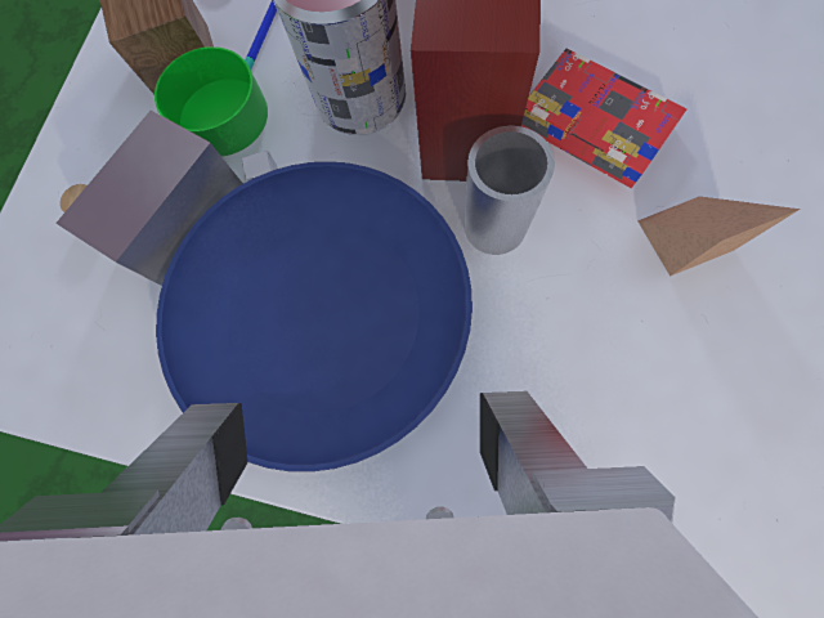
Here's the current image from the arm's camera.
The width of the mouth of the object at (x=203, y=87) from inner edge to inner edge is 7.3 centimetres.
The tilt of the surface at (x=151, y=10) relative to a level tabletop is 0 degrees.
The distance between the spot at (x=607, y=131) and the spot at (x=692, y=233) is 9.8 centimetres.
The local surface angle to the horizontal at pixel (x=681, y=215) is 53 degrees.
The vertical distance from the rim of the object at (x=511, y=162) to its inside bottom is 7.8 centimetres.
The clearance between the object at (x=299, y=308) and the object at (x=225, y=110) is 5.0 centimetres.
